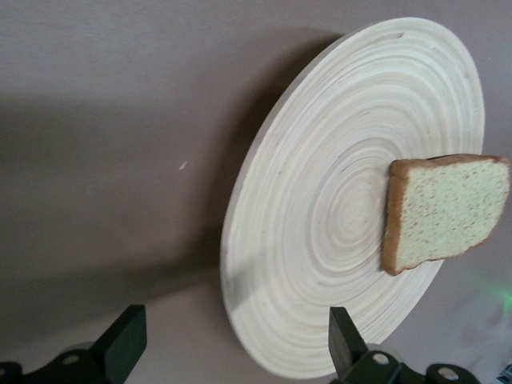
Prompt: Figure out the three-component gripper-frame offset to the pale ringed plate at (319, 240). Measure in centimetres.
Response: Move 6.1 centimetres to the right, 1.7 centimetres up and 9.3 centimetres forward.

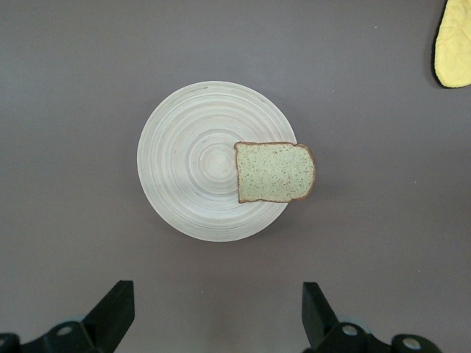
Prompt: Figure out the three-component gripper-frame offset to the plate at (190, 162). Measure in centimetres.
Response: Move 8.0 centimetres to the left, 6.2 centimetres up and 39.4 centimetres forward.

